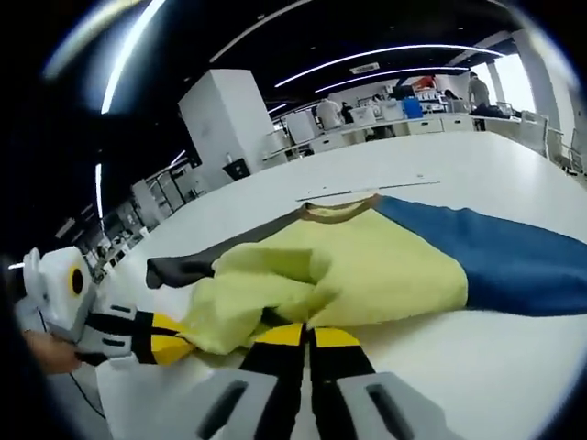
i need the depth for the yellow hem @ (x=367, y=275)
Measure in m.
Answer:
0.127 metres.
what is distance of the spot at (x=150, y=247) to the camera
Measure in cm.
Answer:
70.3 centimetres.
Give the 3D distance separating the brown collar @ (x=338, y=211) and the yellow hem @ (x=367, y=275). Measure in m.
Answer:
0.178 metres.
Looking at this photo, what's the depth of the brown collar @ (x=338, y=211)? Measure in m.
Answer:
0.293 metres.
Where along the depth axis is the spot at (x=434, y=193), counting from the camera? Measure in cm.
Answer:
24.5 centimetres.
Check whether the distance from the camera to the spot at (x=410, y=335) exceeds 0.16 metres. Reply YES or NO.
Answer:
NO.
